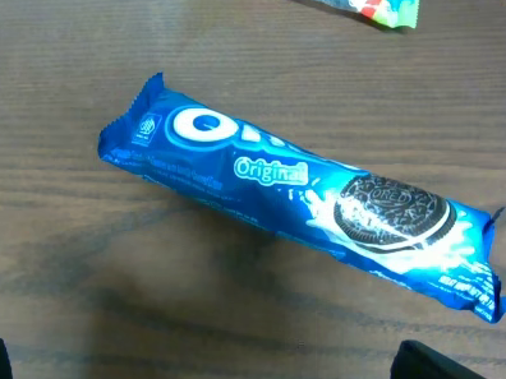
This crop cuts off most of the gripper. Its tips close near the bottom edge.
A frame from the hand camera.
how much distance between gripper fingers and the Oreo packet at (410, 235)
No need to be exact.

approx 0.12 metres

